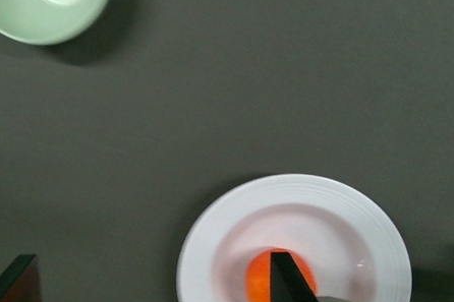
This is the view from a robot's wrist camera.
- the plate at pixel (361,218) horizontal side vs hand: right
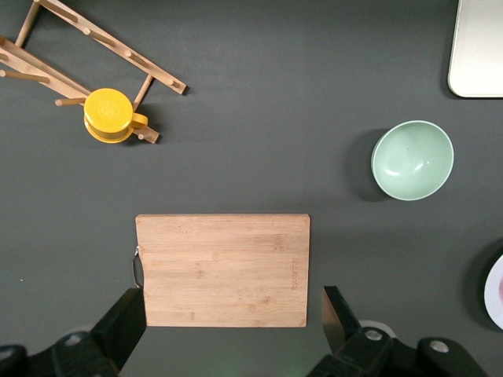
- the cutting board at pixel (224,269) horizontal side vs hand: left
